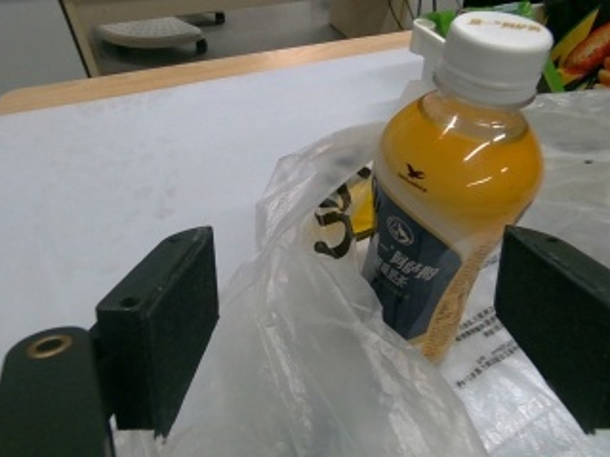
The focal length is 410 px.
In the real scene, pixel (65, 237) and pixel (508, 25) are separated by 279 millimetres, point to point.
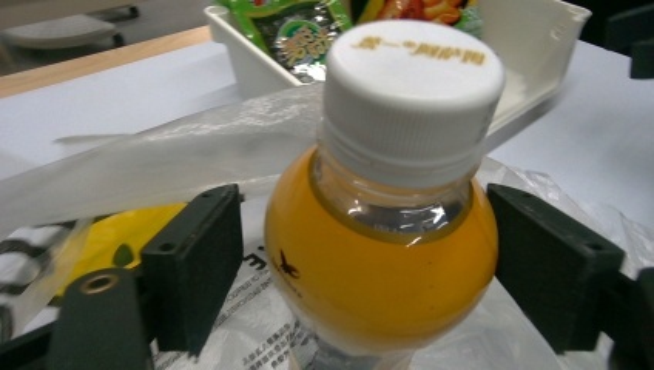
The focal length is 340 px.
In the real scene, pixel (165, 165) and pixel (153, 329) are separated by 60 millimetres, point to point.
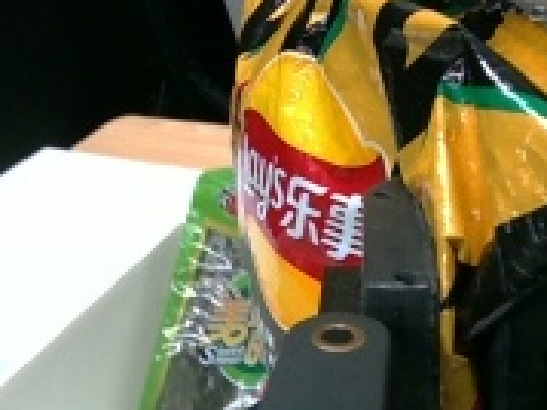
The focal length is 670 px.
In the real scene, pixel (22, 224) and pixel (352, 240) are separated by 488 millimetres, point to point.
